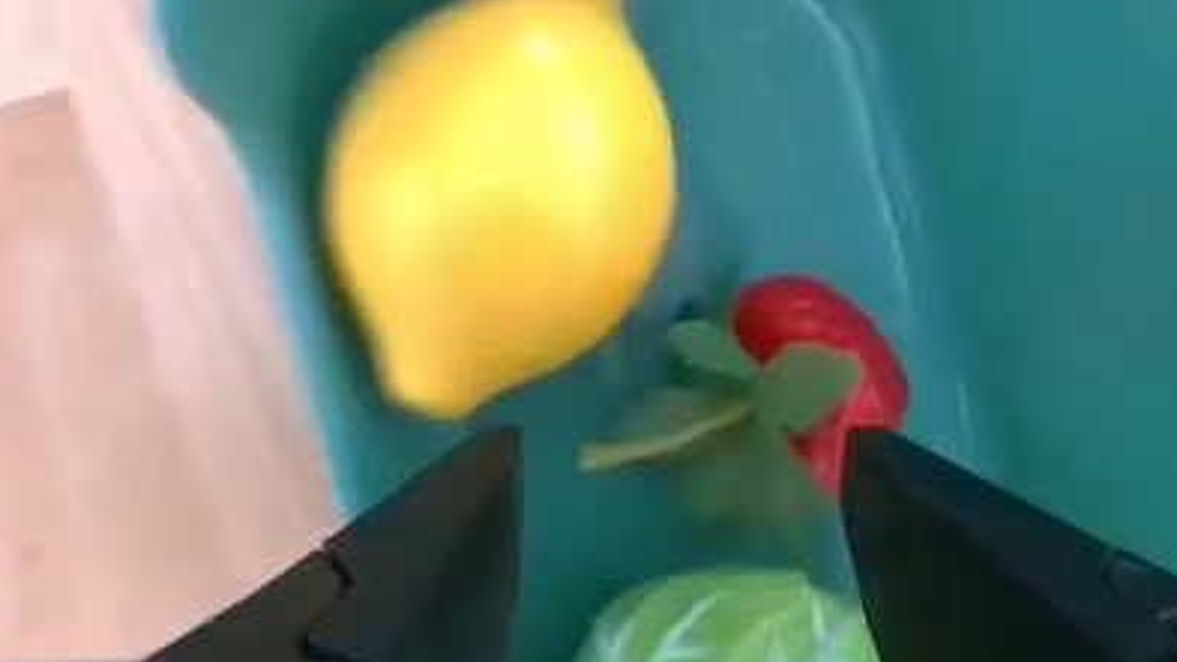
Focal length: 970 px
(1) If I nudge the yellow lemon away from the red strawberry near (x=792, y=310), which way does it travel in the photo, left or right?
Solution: left
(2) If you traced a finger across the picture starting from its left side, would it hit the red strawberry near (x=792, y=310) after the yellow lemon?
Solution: yes
